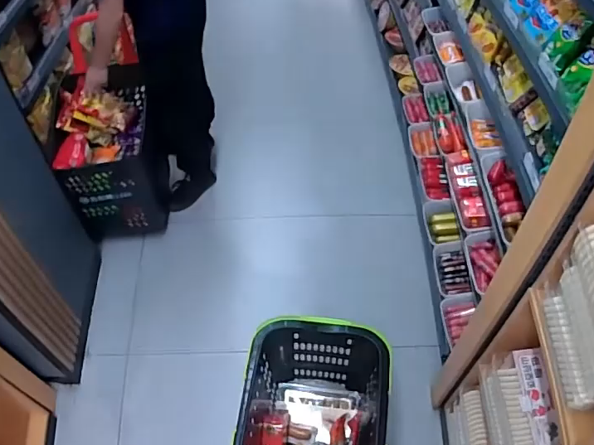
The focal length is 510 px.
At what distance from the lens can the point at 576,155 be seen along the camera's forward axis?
704 mm

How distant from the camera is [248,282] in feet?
6.437

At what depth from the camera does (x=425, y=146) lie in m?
1.918

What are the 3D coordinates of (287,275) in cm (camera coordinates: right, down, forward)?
(-3.6, 20.3, 196.2)

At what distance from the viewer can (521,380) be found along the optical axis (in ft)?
3.269

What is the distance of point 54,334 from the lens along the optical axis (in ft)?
4.691

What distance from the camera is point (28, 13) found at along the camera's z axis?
149.8 cm

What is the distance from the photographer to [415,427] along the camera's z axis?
57.43 inches

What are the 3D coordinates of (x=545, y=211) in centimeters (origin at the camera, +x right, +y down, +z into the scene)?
(43.2, -3.6, 82.3)

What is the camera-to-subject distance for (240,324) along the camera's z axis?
6.042 feet

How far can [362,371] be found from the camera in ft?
4.466
